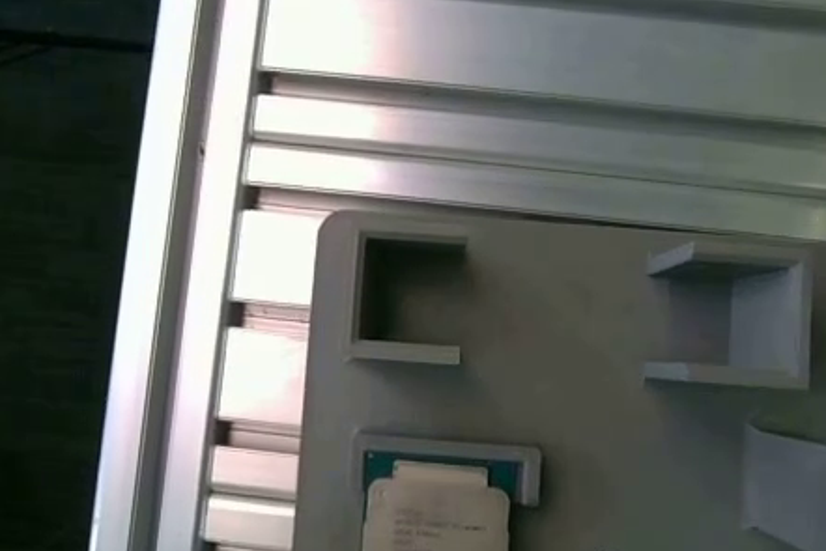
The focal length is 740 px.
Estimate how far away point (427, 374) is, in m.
0.240
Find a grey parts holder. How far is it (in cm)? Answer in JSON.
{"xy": [739, 296], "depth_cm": 23.0}
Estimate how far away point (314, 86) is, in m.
0.255
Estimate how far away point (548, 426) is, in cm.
23.7
